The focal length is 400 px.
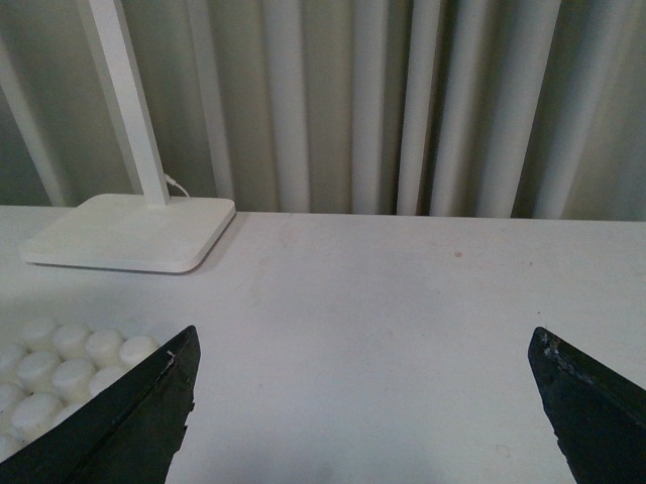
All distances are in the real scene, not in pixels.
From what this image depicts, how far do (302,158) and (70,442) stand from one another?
0.492m

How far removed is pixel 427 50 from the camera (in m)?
0.437

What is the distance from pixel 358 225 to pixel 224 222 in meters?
0.168

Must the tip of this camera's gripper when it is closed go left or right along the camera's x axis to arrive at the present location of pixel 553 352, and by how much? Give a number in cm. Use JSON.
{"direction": "right", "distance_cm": 4.4}

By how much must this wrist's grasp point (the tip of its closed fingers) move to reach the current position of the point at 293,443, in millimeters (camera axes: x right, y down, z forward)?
(-27, 103, 155)

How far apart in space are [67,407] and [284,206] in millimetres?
384

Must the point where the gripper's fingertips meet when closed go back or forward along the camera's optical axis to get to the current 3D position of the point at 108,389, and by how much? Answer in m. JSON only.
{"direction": "back", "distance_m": 0.024}

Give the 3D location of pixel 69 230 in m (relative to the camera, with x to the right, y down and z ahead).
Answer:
(-0.305, -0.020, 0.478)

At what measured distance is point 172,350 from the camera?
0.287ft

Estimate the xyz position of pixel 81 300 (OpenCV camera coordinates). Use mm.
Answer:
(-234, 52, 386)

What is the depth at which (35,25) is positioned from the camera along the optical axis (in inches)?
19.64

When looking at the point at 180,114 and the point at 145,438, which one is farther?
the point at 180,114

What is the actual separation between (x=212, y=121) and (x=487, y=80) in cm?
34.3

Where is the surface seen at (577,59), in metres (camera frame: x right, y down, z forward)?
(0.284, -0.209, 0.444)

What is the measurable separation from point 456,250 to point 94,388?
14.40 inches

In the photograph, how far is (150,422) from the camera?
0.257 feet

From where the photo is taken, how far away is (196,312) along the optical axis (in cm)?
36.9

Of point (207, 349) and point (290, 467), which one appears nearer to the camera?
point (290, 467)

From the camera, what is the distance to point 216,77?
49.9 centimetres

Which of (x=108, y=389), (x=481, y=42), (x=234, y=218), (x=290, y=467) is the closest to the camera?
(x=108, y=389)

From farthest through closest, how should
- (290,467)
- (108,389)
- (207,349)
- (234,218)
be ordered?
(234,218), (207,349), (290,467), (108,389)

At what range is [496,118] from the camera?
0.485 meters

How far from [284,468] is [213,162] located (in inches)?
16.48

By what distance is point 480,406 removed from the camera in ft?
0.901

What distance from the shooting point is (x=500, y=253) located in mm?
445

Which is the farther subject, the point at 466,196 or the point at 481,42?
the point at 466,196

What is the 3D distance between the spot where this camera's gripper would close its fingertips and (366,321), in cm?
25.9
